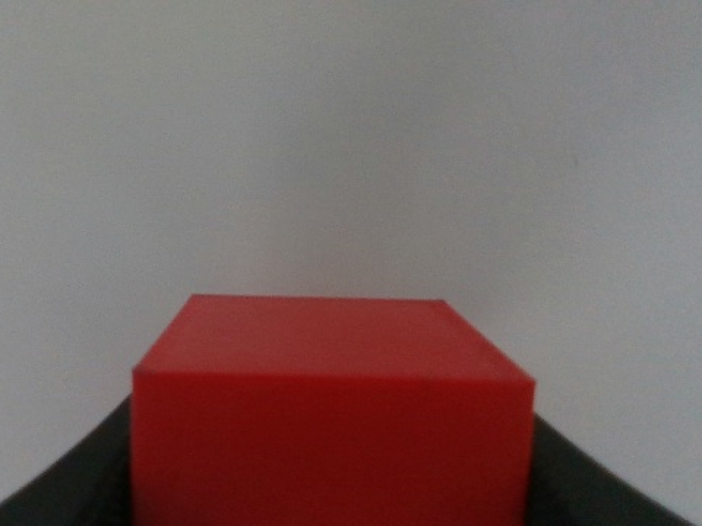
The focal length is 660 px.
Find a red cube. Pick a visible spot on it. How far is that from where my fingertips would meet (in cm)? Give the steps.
Where the fingertips would meet: at (315, 437), depth: about 11.9 cm
Red cube: at (332, 409), depth: about 9.0 cm
Forward = object depth - fingertip depth = 9.0 - 11.9 = -2.9 cm
Right of the fingertips: about 0.1 cm
Down from the fingertips: about -1.1 cm
Total distance = sqrt(forward^2 + right^2 + down^2) = sqrt((-2.9)^2 + 0.1^2 + (-1.1)^2) = 3.1 cm
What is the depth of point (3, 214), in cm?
16.5
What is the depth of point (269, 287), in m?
0.17
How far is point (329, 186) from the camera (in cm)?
17.1
